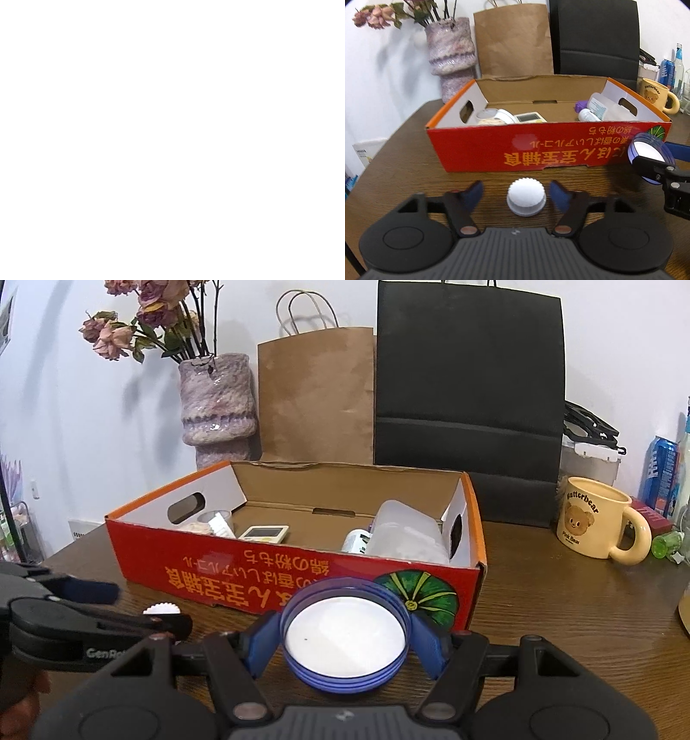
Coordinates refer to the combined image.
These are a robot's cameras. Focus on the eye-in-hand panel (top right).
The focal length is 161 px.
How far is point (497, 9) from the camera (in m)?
0.319
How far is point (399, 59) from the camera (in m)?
0.413
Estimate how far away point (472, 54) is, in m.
0.369
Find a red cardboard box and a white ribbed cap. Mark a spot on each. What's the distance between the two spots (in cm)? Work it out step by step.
Red cardboard box: pixel (539, 151), depth ≈ 17.4 cm
White ribbed cap: pixel (526, 199), depth ≈ 14.7 cm
Offset across the image ≈ 4.8 cm
Depth offset = 17.4 - 14.7 = 2.7 cm
Distance = √(offset across the image² + depth offset²) = √(4.8² + 2.7²) = 5.5 cm
